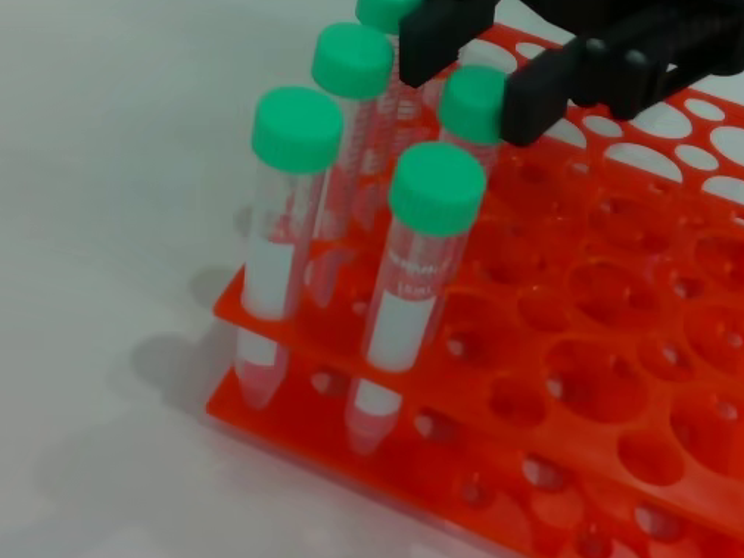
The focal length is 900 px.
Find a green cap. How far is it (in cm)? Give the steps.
Pixel: (438, 187)
Edge pixels: (393, 177), (481, 202)
Size in the image = √((481 - 393)² + (202 - 177)²) = 91 px
Real size ≈ 2.0 cm
Depth = focal length × real size / size in the image = 900 × 2.0 / 91 = 19.8 cm
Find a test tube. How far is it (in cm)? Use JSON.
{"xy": [296, 128], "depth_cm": 20.6}
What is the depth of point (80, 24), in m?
0.430
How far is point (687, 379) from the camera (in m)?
0.258
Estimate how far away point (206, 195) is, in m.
0.359
